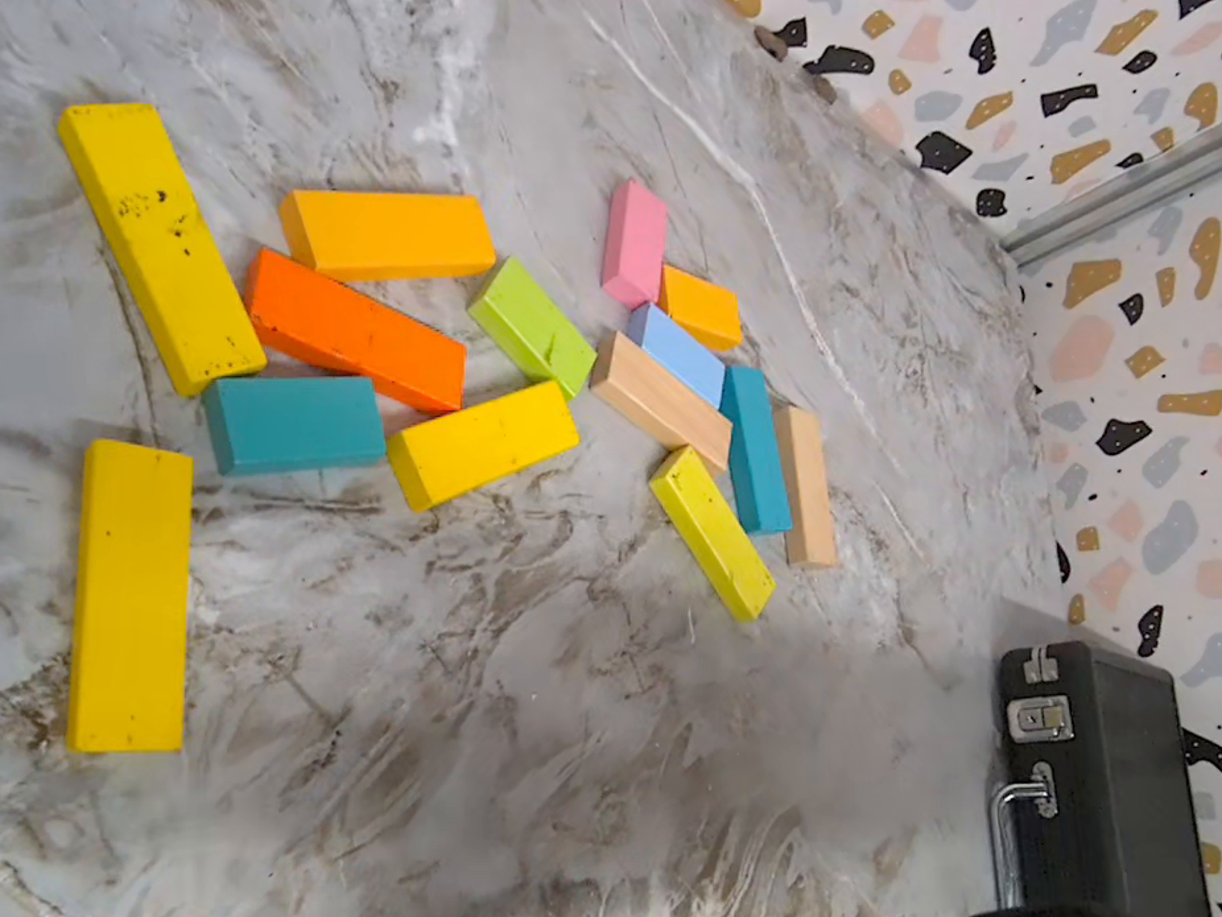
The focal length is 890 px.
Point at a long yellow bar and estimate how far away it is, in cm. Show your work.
Pixel: (696, 505)
Edges: (669, 461), (762, 611)
Size in the image = sqrt((762 - 669)^2 + (611 - 461)^2) = 176 px
Physical size ≈ 9.3 cm
Distance = focal length * physical size / size in the image = 890 * 9.3 / 176 = 47.0 cm
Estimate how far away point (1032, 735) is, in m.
0.620
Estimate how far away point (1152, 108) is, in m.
0.713
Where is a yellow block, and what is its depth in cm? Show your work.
Pixel: (115, 137)
Edges: (116, 261), (203, 222)
Size in the image = sqrt((203 - 116)^2 + (261 - 222)^2) = 95 px
Physical size ≈ 3.1 cm
Distance = focal length * physical size / size in the image = 890 * 3.1 / 95 = 29.0 cm
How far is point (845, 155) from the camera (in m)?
0.654
